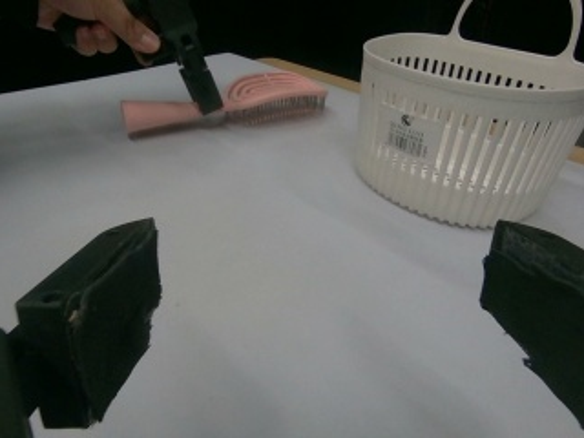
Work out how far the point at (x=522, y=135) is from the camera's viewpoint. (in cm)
About 24.0 centimetres.
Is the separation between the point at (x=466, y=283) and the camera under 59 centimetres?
Yes.
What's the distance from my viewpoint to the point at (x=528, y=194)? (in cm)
About 27.0 centimetres.
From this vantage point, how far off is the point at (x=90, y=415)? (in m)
About 0.064 metres.
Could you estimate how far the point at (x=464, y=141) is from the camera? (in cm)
About 24.9 centimetres.
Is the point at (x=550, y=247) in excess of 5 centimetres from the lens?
Yes.
